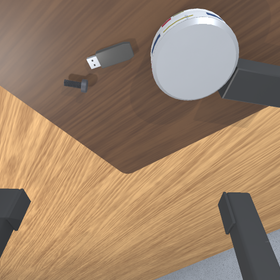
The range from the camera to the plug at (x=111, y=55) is 0.23 m.
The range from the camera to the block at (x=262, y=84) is 0.23 m.
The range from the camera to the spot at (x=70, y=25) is 0.22 m.
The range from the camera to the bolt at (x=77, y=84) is 0.25 m.
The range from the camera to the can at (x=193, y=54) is 0.20 m.
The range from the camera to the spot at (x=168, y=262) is 0.76 m.
